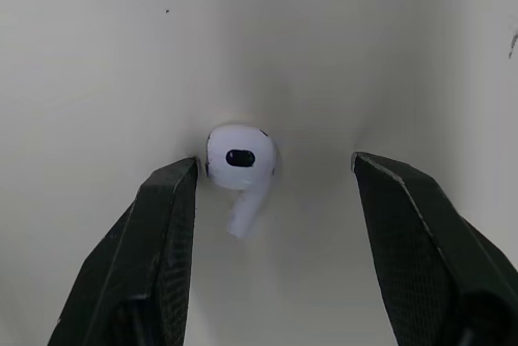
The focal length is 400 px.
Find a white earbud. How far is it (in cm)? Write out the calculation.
Position in the image: (241, 157)
Endpoints: (213, 181), (271, 181)
Size in pixels = 271 - 213 = 58 px
True size ≈ 1.4 cm
Distance = focal length * true size / size in pixels = 400 * 1.4 / 58 = 9.7 cm
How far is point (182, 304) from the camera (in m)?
0.079
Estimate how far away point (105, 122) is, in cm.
9.9
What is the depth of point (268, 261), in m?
0.108
